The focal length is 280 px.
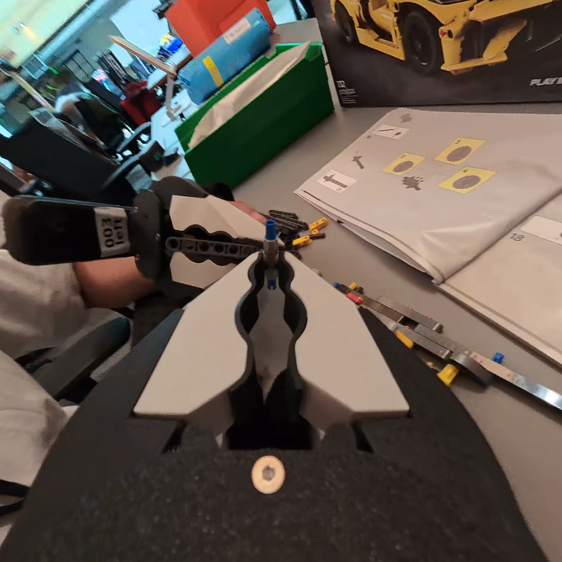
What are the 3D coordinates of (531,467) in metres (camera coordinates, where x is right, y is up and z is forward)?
(0.135, -0.101, 0.152)

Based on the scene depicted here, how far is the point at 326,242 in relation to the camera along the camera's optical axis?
328 mm

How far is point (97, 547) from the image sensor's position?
40mm

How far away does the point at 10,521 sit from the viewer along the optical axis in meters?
0.204

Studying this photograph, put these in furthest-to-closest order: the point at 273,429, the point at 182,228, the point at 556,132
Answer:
the point at 556,132 → the point at 273,429 → the point at 182,228

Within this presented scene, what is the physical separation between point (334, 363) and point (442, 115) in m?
0.405

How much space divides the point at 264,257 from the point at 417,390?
91mm

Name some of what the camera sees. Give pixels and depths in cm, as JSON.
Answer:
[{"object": "yellow car", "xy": [460, 27], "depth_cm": 29.6}, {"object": "open instruction booklet", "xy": [443, 205], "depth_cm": 26.1}, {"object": "green bin", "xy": [258, 127], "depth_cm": 46.8}]

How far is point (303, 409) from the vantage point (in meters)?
0.072

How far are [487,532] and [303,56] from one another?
59.4cm

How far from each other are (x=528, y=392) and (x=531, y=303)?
6.2cm

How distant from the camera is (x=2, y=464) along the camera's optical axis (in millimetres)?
219

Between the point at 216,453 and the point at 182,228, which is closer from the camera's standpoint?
the point at 216,453

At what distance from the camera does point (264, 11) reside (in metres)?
1.134

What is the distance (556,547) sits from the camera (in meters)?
0.133

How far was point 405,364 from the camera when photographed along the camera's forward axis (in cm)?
7.6

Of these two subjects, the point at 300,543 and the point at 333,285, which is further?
the point at 333,285

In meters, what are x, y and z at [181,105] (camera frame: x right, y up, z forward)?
(-0.475, 0.827, 1.300)
